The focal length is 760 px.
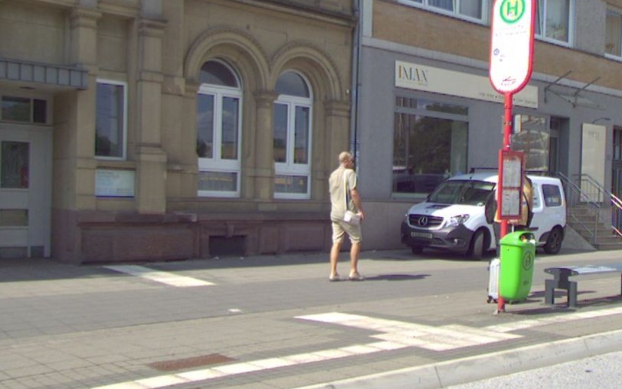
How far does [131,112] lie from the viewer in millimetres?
13195

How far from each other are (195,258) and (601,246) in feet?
36.1

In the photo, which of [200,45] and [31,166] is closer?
[31,166]

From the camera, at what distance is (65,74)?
1197 cm

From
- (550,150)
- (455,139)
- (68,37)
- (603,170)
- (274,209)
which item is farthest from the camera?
(603,170)

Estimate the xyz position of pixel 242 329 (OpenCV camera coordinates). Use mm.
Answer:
(-646, 1233, 7276)

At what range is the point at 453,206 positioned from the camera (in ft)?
50.7

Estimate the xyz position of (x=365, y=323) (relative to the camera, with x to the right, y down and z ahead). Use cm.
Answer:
(55, 124, 756)

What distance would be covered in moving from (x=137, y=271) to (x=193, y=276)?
3.61ft

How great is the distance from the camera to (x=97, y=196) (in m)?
12.6

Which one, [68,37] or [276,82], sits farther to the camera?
[276,82]

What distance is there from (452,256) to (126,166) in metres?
6.90

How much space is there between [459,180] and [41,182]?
858cm

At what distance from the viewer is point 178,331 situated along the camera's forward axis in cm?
719

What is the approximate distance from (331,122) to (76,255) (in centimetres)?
616

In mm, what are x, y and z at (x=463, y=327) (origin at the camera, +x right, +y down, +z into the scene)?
(1469, 1232, 7255)

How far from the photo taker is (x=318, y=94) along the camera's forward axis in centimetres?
1624

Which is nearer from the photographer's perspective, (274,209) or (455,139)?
(274,209)

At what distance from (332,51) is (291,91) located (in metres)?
1.86

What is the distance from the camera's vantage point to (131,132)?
13185 millimetres

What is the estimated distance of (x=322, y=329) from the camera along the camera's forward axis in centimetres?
723

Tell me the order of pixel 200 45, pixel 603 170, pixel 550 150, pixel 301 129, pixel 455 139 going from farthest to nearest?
pixel 603 170 → pixel 550 150 → pixel 455 139 → pixel 301 129 → pixel 200 45

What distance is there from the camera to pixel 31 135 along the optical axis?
13.1 metres
